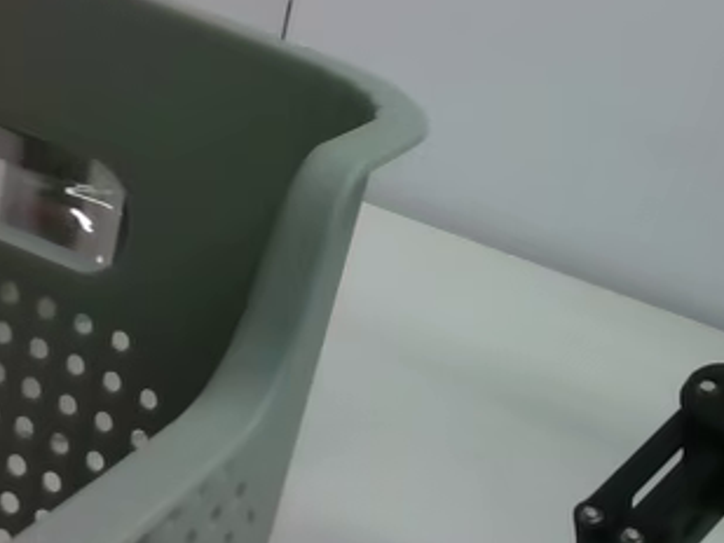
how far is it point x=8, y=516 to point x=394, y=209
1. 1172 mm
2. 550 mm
2
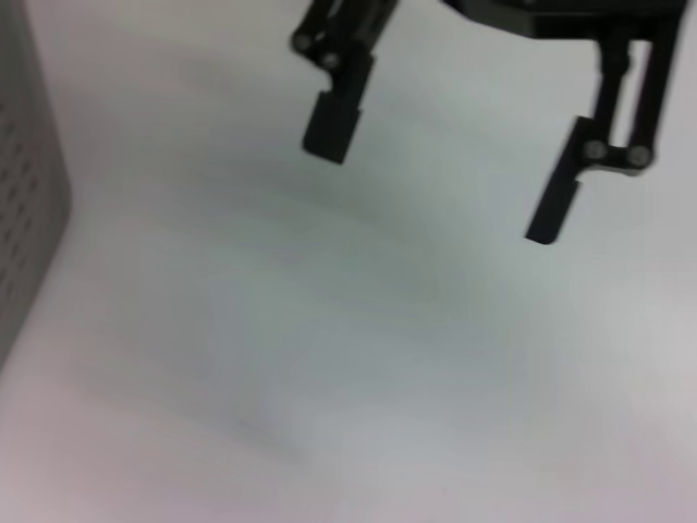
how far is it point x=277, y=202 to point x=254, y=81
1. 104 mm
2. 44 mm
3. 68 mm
3
